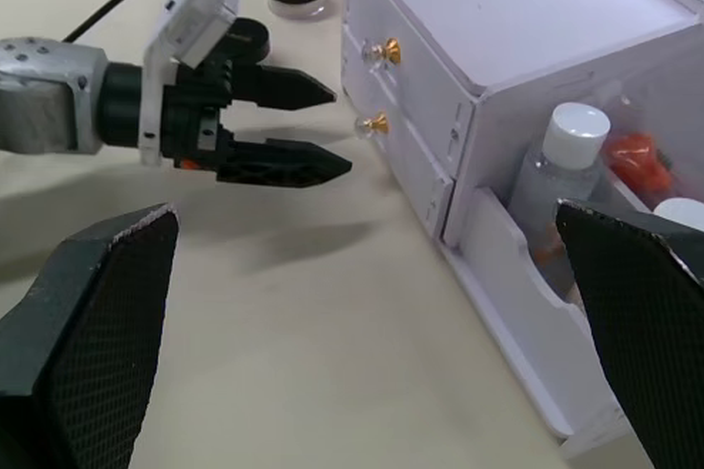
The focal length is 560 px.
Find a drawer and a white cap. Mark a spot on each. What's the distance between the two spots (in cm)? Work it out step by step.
Drawer: at (426, 184), depth: about 30.5 cm
White cap: at (579, 127), depth: about 22.8 cm
Gap across the image: about 5.4 cm
Depth gap = 30.5 - 22.8 = 7.7 cm
Distance = sqrt(gap across the image^2 + depth gap^2) = sqrt(5.4^2 + 7.7^2) = 9.4 cm
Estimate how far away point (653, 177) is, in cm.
26.7
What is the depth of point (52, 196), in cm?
35.4
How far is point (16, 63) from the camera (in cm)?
27.8
